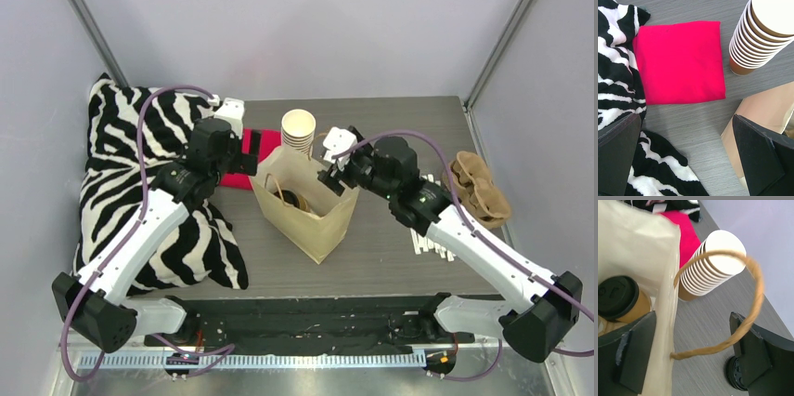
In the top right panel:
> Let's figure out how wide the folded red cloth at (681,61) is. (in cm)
22
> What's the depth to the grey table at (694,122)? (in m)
0.41
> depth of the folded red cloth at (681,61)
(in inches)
16
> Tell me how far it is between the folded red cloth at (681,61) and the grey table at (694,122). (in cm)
16
